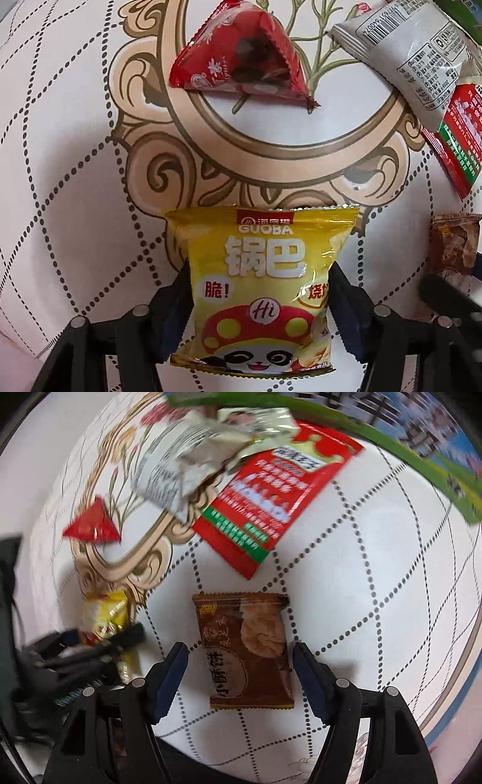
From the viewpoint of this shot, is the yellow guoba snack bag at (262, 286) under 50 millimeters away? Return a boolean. False
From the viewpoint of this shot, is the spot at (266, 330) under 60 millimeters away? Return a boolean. False
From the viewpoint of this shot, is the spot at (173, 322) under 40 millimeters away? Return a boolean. False
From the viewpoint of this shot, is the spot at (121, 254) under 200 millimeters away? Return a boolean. True
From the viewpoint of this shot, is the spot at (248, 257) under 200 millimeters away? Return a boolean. True
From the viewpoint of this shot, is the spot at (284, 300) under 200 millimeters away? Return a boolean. True
